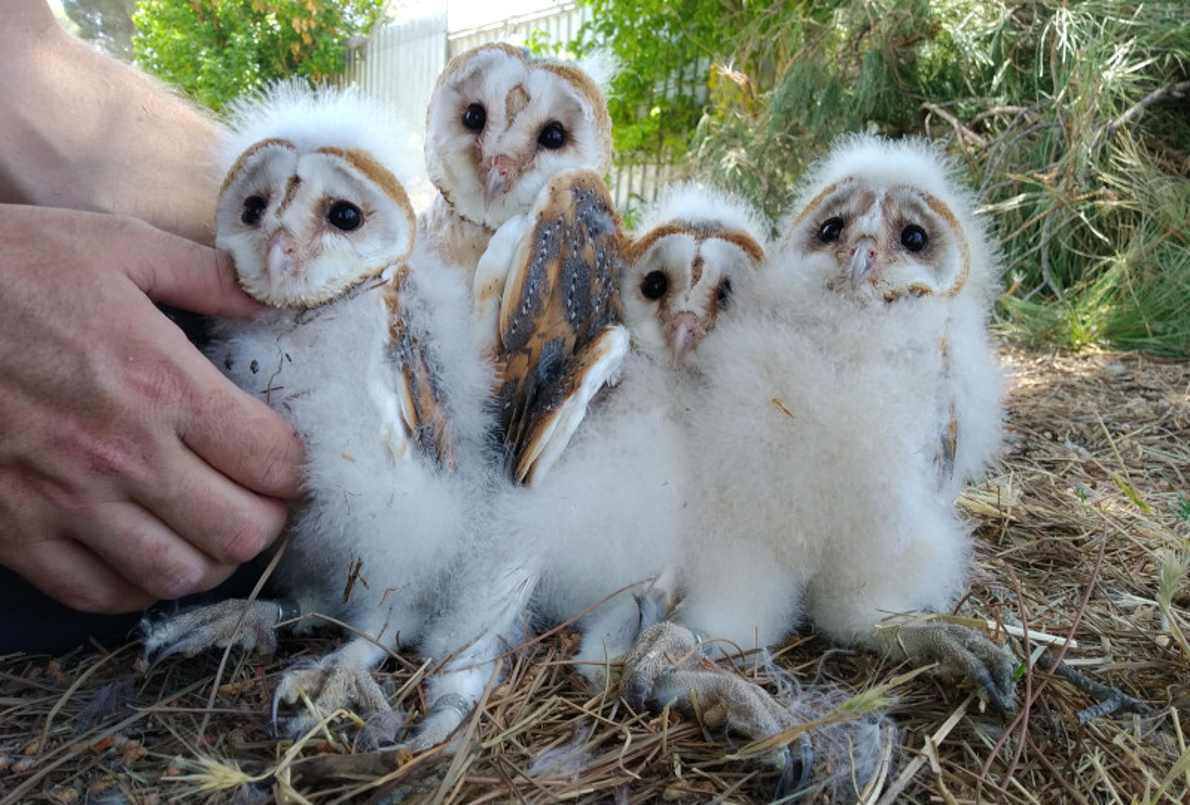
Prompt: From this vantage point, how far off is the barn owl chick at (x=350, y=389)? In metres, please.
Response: 0.309 m

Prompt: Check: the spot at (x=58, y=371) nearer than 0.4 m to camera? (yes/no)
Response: yes

